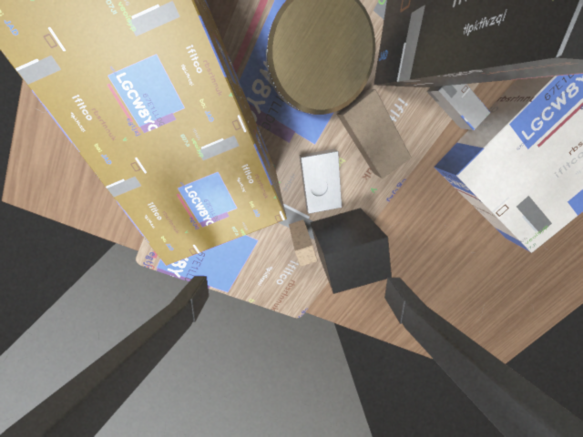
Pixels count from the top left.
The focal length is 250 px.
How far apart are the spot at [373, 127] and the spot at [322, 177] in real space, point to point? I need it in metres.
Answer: ~0.07 m
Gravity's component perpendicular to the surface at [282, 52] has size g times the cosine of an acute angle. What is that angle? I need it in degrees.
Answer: ~0 degrees
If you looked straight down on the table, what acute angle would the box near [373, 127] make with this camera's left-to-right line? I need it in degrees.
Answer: ~52 degrees
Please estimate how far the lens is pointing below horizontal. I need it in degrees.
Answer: ~64 degrees
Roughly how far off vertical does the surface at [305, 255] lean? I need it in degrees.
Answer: ~90 degrees
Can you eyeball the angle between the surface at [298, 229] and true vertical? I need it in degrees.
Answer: ~0 degrees
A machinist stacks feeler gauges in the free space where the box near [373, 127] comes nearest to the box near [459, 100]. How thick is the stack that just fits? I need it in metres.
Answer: ~0.05 m
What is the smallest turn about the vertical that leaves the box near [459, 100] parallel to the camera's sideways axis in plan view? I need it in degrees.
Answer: ~36 degrees
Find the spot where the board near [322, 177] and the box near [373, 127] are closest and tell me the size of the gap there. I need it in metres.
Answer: ~0.02 m
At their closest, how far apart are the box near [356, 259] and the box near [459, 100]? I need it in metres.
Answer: ~0.13 m
